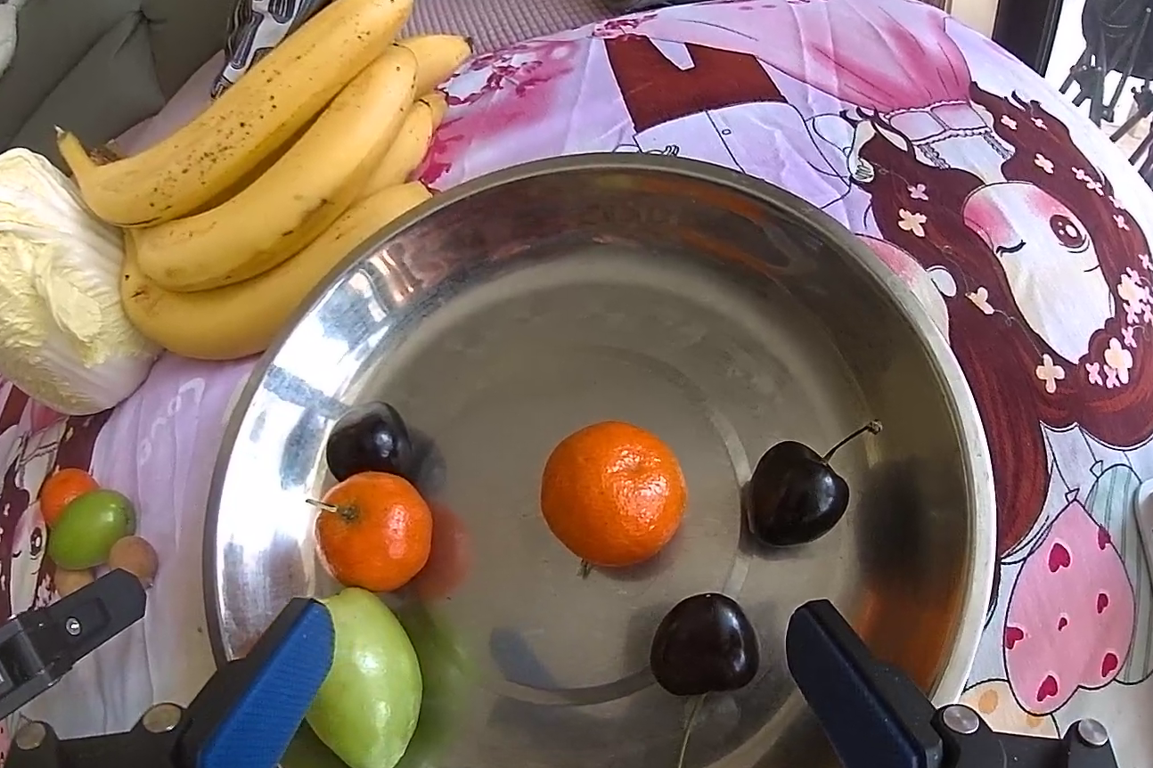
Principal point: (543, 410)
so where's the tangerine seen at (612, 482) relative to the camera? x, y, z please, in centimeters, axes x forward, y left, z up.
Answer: (13.2, -1.4, -1.0)
